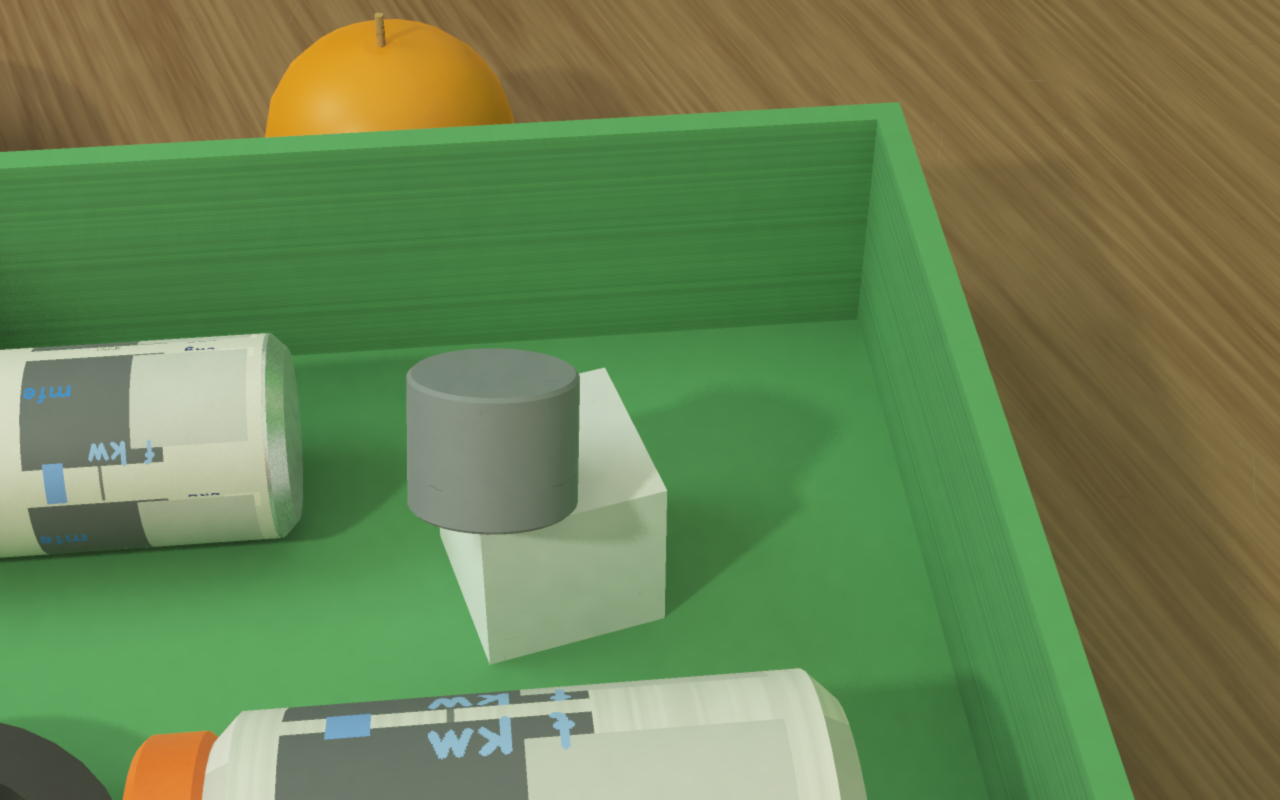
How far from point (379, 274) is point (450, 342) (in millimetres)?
33

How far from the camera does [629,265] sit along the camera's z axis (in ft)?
1.90

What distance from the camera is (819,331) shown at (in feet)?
1.96

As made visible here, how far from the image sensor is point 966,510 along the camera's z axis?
479mm

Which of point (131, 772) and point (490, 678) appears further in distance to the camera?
point (490, 678)

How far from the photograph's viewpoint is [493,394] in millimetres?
445

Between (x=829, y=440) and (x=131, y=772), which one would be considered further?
(x=829, y=440)

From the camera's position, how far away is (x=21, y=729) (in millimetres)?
459

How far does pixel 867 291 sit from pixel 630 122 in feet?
0.29

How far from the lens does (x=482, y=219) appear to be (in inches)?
22.10

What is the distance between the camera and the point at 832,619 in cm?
51.6

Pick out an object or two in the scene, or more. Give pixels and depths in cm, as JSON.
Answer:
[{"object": "cylinder", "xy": [492, 440], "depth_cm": 44.4}]

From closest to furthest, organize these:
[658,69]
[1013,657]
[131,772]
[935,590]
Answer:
1. [131,772]
2. [1013,657]
3. [935,590]
4. [658,69]

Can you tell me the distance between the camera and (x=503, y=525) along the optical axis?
45.1 cm

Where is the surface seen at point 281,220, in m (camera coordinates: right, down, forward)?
(-0.098, -0.049, 0.555)

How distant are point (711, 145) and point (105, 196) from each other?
0.16 metres

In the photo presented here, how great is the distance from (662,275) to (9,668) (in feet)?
0.68

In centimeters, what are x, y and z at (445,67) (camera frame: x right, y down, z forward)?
(-5.6, -9.6, 58.7)
